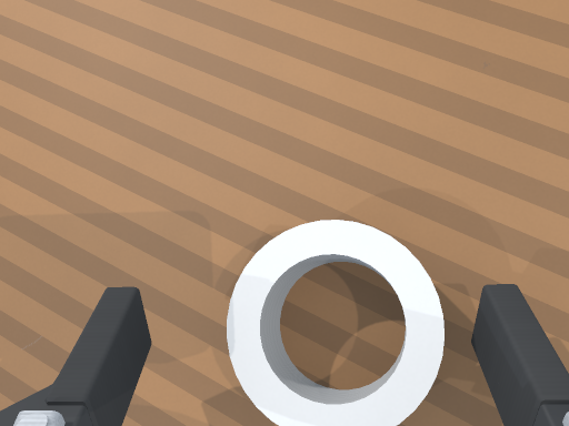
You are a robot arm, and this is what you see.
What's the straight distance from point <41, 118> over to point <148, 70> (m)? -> I'd say 0.038 m.
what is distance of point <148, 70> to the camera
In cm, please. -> It's roughly 15.2 cm from the lens.
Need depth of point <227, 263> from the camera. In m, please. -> The camera is 0.135 m from point <227, 263>.
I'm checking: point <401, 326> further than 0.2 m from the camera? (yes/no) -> No.
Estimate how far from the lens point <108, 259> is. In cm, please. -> That's 14.4 cm.
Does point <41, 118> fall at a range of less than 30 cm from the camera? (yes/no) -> Yes.
